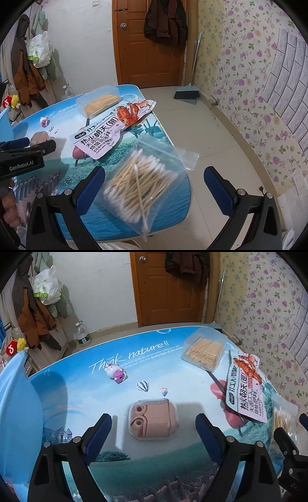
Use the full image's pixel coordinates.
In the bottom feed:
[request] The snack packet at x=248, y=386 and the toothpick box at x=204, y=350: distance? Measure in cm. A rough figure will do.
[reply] 10
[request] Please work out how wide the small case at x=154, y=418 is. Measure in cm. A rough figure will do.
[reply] 5
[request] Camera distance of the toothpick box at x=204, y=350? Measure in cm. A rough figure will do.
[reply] 19
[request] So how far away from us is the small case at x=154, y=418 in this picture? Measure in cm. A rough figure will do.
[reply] 10
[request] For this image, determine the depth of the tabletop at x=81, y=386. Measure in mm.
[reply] 167
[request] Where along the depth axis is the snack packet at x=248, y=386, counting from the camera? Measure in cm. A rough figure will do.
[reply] 14
